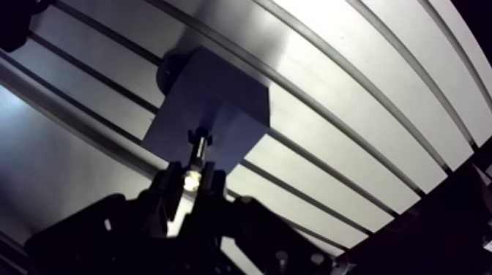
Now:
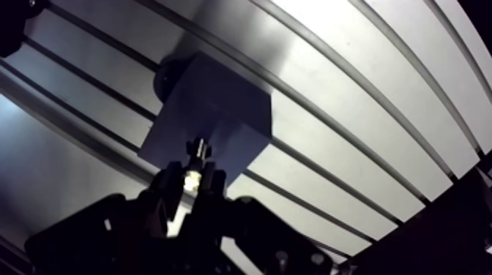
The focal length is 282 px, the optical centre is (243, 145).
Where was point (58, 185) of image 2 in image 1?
[61, 178]
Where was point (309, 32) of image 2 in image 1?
[304, 27]
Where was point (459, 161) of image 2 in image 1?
[453, 153]
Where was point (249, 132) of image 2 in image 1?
[247, 120]
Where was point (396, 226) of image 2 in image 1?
[392, 218]
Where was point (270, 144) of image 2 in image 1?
[267, 135]
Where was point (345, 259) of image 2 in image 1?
[342, 252]
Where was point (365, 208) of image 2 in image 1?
[361, 199]
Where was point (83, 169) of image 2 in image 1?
[86, 161]
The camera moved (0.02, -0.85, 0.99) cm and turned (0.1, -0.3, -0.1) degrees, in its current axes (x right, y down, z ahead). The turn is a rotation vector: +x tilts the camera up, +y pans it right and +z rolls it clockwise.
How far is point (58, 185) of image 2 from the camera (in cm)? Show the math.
In image 1: (61, 178)
Lens distortion: too large to triangulate
Depth ≈ 32.8 cm
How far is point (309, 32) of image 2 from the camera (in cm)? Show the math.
In image 1: (304, 27)
Lens distortion: too large to triangulate
Depth ≈ 21.5 cm
